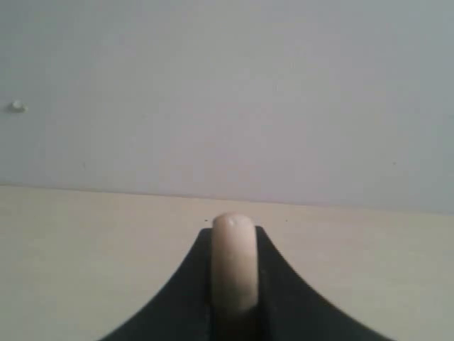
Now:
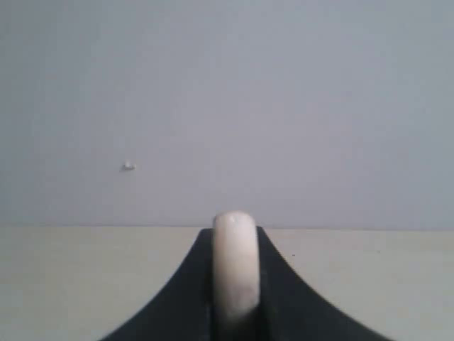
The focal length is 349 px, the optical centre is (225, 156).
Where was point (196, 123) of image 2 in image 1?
[116, 63]
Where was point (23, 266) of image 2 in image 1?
out of view
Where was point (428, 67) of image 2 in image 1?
[351, 43]
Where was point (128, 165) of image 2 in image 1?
[16, 105]
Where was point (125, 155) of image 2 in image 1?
[14, 90]
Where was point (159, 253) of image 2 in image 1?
[44, 213]
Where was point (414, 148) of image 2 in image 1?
[327, 121]
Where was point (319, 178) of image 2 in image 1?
[239, 143]
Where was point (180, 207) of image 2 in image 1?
[77, 164]
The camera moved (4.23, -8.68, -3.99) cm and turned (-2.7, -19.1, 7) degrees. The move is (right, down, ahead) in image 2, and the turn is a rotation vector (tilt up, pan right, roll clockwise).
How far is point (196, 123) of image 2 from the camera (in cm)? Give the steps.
In image 1: (116, 63)
Lens distortion: small
Corrected for the turn = (116, 63) rotated by (2.7, 19.1, -7) degrees = (224, 57)
Shift in y = 57 − 123 = -66 px
Pixels from centre = 57 − 156 = -99 px
Depth = (focal length × move down − pixels from centre × move ahead) ÷ shift = (349 × (-8.68) − (-99) × (-3.99)) ÷ (-66) = (-3029.32 − 395.01) ÷ (-66) = -3424.33 ÷ (-66) = 51.9 cm
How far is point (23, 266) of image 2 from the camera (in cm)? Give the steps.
In image 1: out of view, so can't triangulate
Depth by eye ≈ 60.9 cm
